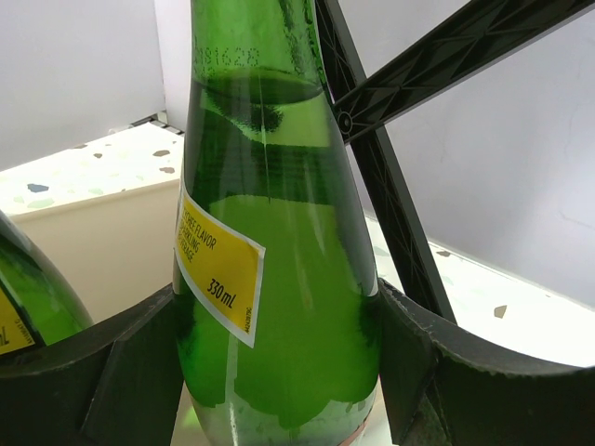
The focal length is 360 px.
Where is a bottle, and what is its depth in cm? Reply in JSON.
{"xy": [275, 281], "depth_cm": 8.7}
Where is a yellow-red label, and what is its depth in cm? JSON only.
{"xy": [219, 260], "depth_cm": 8.7}
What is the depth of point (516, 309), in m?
0.28
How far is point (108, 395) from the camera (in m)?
0.08
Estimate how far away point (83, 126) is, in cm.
43.6
